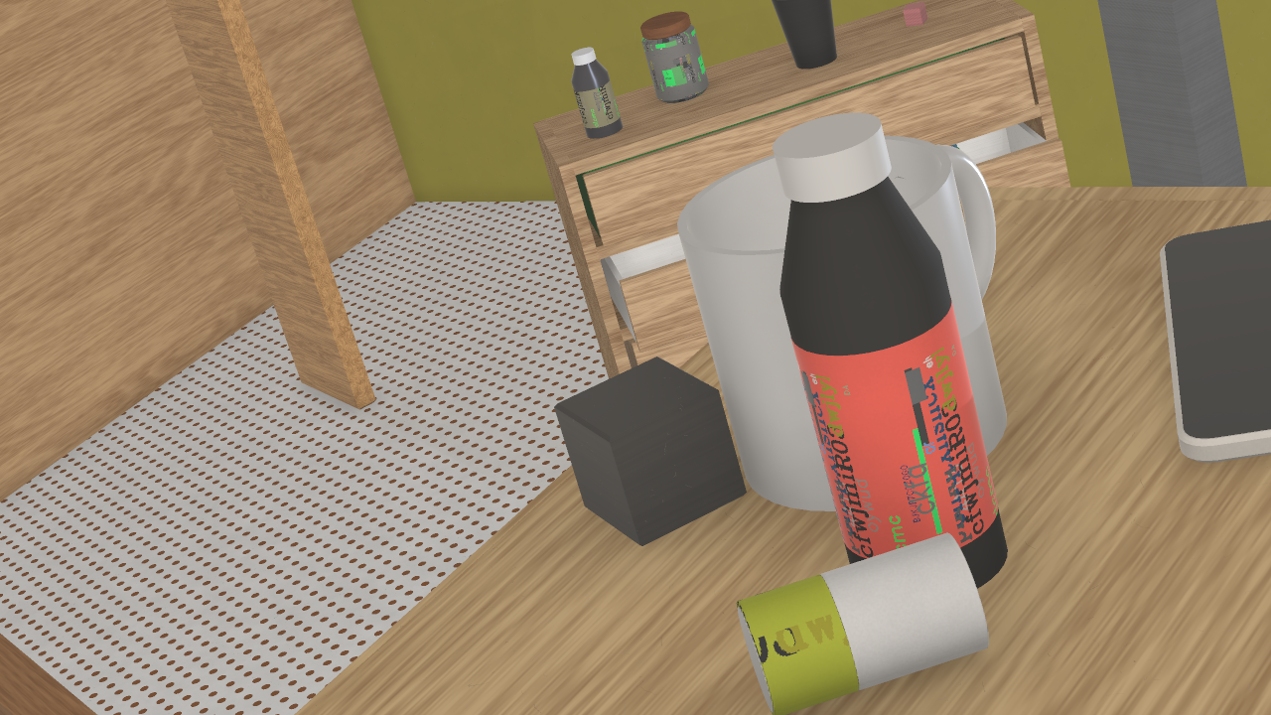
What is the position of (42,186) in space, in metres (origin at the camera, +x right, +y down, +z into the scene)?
(-1.055, -0.305, 4.243)

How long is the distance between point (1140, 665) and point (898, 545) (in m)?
0.08

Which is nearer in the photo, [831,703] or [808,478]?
[831,703]

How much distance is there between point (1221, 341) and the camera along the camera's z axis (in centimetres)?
75.8

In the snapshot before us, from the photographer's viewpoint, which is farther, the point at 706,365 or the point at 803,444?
the point at 706,365

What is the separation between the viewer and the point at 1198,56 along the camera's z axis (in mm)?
2954

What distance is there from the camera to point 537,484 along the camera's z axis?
12.167 ft

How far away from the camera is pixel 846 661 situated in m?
0.63

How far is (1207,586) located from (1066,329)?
0.18 metres

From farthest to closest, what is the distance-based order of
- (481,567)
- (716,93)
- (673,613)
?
(716,93) → (481,567) → (673,613)

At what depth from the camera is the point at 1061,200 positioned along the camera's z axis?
35.94 inches

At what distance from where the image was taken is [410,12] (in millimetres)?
4801

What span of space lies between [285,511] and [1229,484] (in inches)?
128.03

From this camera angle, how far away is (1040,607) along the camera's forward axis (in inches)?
26.07

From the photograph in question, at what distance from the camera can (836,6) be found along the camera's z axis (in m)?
4.24

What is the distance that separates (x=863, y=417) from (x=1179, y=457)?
11.9 centimetres

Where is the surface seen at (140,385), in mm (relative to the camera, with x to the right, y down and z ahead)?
(-923, 53, 4447)

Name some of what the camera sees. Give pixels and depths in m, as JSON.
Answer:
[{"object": "block", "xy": [650, 450], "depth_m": 0.743}, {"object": "bottle", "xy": [881, 352], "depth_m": 0.645}]
